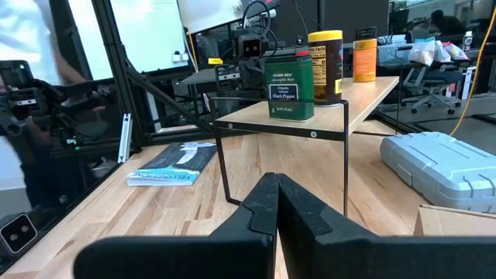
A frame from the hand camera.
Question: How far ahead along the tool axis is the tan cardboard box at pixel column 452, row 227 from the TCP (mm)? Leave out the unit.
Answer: 111

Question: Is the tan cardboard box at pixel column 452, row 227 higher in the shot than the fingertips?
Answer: no

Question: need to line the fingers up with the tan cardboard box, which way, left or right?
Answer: right

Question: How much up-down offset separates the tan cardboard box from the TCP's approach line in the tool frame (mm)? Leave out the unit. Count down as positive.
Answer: 116

